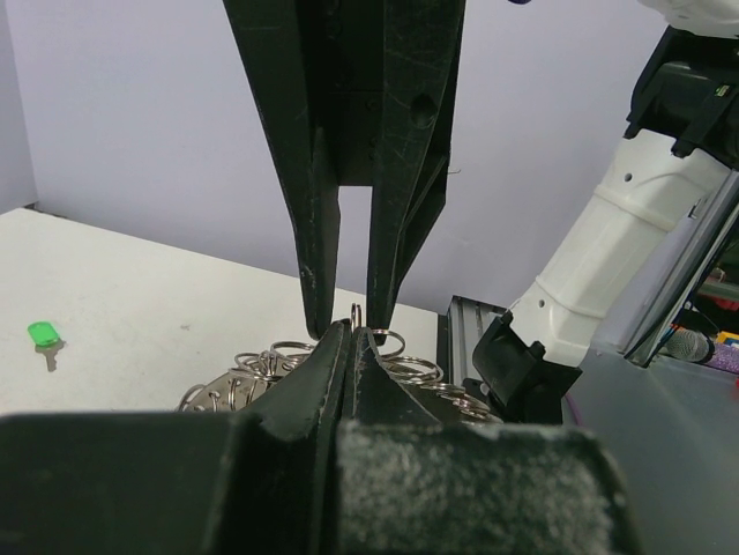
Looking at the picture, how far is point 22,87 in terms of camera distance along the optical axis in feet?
2.283

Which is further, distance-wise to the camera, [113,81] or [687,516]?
[113,81]

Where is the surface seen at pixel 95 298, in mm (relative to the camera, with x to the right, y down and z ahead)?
(-345, 20, 570)

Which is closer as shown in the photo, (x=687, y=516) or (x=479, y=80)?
(x=687, y=516)

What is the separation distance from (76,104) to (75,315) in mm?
367

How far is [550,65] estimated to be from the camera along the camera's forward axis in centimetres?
57.8

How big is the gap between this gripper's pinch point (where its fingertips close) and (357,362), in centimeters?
4.2

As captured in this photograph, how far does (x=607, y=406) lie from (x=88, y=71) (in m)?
0.882

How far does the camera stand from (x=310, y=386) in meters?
0.092

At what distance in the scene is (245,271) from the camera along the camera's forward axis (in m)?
0.704

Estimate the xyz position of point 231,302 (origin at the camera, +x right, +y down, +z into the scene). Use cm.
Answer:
(-18.7, 2.7, 62.6)

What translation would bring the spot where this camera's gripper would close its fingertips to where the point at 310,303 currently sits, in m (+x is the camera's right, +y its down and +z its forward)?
(-0.015, -0.010, 0.009)

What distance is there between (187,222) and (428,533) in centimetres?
80.4

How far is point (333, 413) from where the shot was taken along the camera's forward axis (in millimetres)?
79

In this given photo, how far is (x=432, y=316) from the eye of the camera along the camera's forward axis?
704mm

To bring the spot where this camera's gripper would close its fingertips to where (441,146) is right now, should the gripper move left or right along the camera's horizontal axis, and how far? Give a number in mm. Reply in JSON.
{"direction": "right", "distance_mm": 34}

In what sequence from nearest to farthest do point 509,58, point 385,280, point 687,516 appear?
1. point 385,280
2. point 687,516
3. point 509,58

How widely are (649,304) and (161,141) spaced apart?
79.2 cm

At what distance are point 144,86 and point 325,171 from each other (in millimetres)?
656

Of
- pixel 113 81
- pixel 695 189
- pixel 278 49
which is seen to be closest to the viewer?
pixel 278 49

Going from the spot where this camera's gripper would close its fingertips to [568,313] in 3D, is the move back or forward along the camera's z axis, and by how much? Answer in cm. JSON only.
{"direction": "forward", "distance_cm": 23.0}

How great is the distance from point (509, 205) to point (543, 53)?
203mm

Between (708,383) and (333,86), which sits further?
(708,383)

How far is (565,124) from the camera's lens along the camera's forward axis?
609 millimetres

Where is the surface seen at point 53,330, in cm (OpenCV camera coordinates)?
(-35.1, 5.3, 50.2)

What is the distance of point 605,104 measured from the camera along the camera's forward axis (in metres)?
0.591

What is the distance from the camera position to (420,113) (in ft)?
0.459
